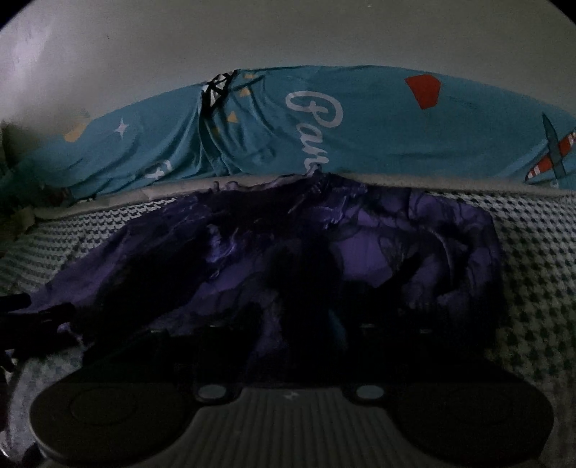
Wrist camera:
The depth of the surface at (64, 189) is 18 inches.
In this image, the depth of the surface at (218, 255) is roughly 11 inches.
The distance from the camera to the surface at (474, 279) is 7 inches.
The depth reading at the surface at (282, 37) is 14 inches.
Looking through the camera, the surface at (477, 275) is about 7 inches away.
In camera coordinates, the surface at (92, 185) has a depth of 18 inches.
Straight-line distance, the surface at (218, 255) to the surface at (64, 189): 21 inches.
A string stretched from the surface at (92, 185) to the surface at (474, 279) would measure 25 inches.
